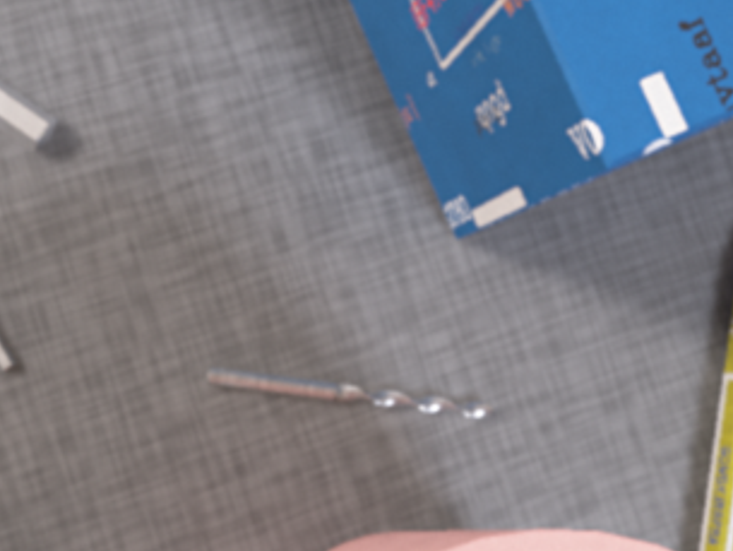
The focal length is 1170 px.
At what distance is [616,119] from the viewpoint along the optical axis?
0.523 ft

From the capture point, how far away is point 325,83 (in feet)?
0.790

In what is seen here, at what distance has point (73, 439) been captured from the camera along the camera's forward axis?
0.743ft

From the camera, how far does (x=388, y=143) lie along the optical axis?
0.242 meters

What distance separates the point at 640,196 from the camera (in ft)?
0.821

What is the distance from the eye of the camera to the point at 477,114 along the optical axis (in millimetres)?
199

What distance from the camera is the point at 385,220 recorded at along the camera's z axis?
0.789 ft

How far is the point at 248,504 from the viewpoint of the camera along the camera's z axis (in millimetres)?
231

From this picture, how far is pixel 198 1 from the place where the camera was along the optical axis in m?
0.238
